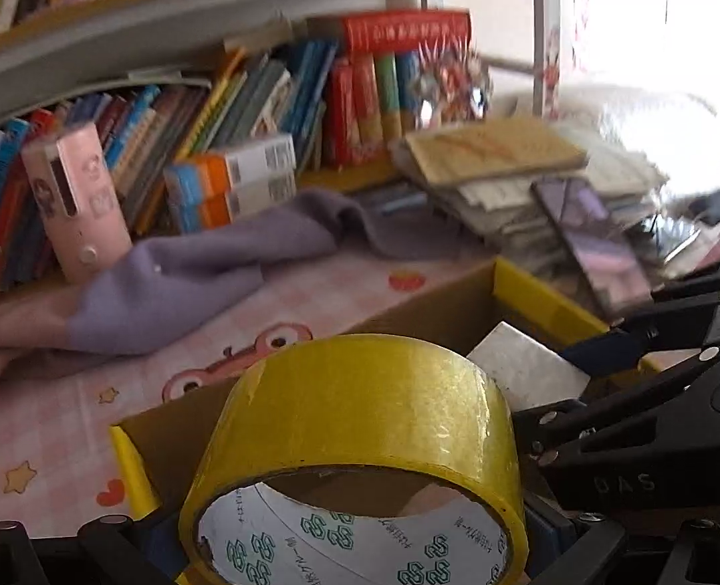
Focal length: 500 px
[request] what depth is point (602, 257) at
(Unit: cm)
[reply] Approx. 43.6 centimetres.
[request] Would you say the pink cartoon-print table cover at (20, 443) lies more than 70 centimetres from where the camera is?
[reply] No.
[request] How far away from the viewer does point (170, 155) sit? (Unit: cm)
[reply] Approx. 53.7 centimetres.
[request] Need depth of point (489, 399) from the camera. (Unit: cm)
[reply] Approx. 11.4 centimetres.
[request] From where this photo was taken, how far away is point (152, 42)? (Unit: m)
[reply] Approx. 0.581 metres.
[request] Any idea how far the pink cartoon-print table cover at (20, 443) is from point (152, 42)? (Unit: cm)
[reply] Approx. 52.7 centimetres.
